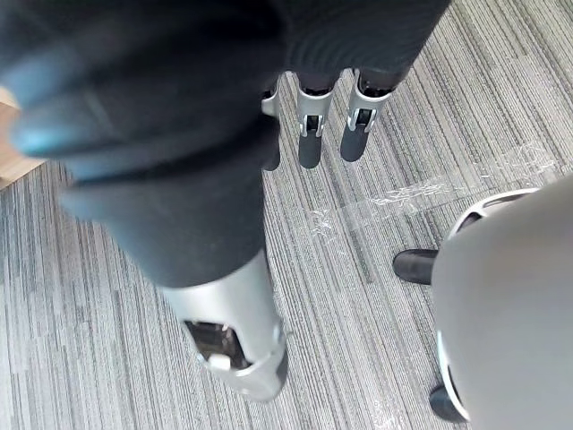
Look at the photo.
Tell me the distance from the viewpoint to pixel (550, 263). The camera is 13.4 cm from pixel (550, 263).
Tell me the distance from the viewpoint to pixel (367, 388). The camera is 54.5 cm from pixel (367, 388).
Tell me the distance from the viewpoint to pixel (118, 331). The camera is 79.3 cm from pixel (118, 331).
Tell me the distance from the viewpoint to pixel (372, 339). The camera is 55.2 cm from pixel (372, 339).
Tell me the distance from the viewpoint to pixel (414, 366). The camera is 52.0 cm from pixel (414, 366).
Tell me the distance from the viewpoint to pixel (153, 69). The camera is 3.5 cm from pixel (153, 69).
